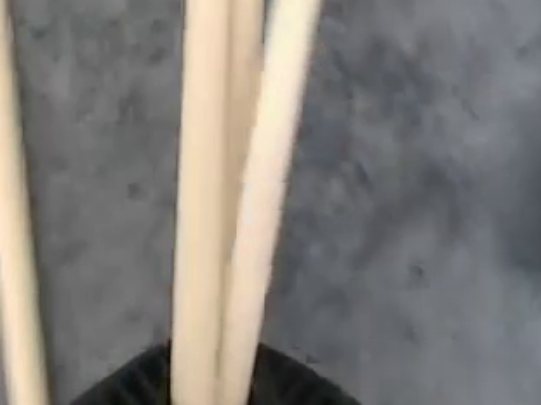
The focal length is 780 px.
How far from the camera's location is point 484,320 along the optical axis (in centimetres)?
13.5

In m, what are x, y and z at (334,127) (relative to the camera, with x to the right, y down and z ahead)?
(0.011, -0.013, 0.134)

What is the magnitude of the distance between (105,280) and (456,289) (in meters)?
0.06

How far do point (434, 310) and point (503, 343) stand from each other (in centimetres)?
1.3

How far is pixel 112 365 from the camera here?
0.14 meters

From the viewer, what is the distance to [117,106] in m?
0.14

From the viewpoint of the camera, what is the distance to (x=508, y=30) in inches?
5.13

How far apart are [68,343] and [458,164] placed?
2.98 inches

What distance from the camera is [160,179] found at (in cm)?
13.7

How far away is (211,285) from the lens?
119 millimetres

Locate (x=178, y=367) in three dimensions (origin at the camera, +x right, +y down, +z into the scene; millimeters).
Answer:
(-14, 25, 119)

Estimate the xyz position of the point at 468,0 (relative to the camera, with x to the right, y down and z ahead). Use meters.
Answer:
(0.033, -0.033, 0.130)

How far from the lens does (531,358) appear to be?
135mm

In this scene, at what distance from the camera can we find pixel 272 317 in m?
0.14

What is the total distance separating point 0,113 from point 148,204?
29mm

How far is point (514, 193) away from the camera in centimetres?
13.2

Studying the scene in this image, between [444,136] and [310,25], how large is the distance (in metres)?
0.03

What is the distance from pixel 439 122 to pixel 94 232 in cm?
6.3
